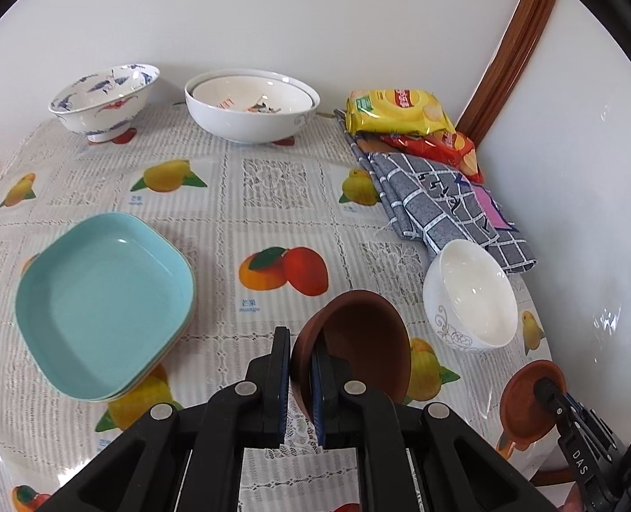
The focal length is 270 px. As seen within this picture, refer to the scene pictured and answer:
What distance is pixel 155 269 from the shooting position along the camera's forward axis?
195 mm

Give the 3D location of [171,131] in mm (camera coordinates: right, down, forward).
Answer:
(-204, -184, 326)

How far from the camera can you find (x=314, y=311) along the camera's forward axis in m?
0.235

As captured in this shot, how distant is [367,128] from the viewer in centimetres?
40.5

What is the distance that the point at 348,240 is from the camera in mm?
291

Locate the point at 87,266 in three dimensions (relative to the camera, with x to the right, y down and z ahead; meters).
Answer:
(-0.195, 0.007, 0.174)

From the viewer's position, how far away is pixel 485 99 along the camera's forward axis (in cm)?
47.7

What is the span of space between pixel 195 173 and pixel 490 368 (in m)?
0.411

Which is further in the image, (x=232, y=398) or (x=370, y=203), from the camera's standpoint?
(x=370, y=203)

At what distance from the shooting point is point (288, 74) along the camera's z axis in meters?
0.419

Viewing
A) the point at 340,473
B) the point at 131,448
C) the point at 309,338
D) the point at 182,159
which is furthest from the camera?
the point at 182,159

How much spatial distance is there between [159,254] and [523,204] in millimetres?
659

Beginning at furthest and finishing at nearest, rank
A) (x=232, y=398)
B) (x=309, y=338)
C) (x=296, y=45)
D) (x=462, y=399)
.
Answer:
1. (x=296, y=45)
2. (x=462, y=399)
3. (x=309, y=338)
4. (x=232, y=398)

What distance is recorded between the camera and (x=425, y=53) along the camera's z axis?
413mm

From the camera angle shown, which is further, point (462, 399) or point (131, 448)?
point (462, 399)

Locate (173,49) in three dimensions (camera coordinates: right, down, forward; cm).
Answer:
(-23.0, -35.5, 31.4)

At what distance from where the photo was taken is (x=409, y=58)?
0.422m

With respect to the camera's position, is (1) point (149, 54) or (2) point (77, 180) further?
(1) point (149, 54)

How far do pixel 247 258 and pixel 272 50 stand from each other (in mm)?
385

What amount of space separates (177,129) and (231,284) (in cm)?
27.0

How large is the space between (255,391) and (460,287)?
10.52 inches

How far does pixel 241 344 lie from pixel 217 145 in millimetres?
265

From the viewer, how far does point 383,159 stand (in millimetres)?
338
